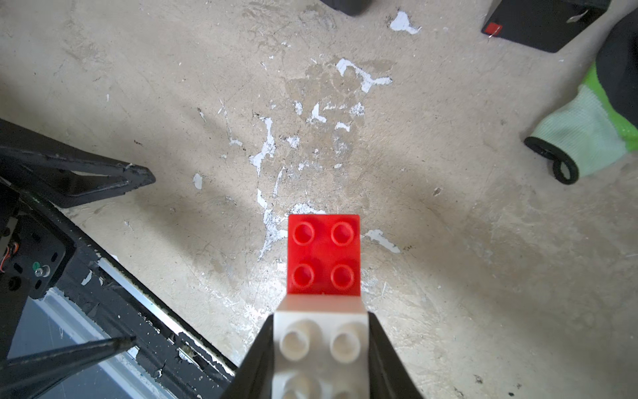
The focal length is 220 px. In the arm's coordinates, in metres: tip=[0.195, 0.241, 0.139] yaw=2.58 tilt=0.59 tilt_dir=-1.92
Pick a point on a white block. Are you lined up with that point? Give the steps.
White block: at (320, 329)
Going straight down, the gripper lands at: (318, 326)
Error right in the image ≈ 0.003 m
Error up in the image ≈ 0.009 m
Image right, in the arm's axes = (cos(yaw), sin(yaw)) = (cos(2.58), sin(2.58)) = (-0.846, 0.533)
Image up, in the arm's axes = (-sin(yaw), cos(yaw)) = (-0.533, -0.846)
Move = error right * image right + error up * image up = 0.003 * (-0.846, 0.533) + 0.009 * (-0.533, -0.846) = (-0.007, -0.006) m
New position = tip + move = (0.195, 0.241) + (-0.007, -0.006) = (0.188, 0.235) m
Length of the move = sqrt((-0.007)^2 + (-0.006)^2) = 0.009 m
Lined up (within 0.02 m)? 0.009 < 0.02, so yes
